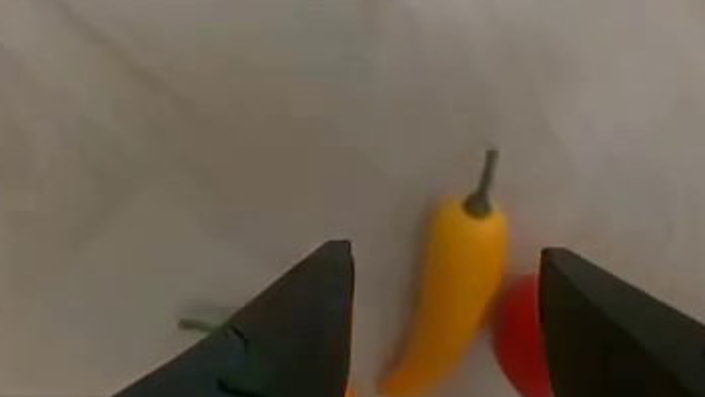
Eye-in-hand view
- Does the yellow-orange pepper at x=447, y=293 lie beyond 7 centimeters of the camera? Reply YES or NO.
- YES
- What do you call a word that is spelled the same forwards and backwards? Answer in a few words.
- A palindrome
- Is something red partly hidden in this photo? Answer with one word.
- Yes
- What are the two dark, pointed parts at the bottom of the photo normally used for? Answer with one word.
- Gripping
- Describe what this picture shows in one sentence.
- A yellow-orange pepper with a green stem lies on a pale surface between two dark gripper fingers, next to a partly hidden rounded red object.
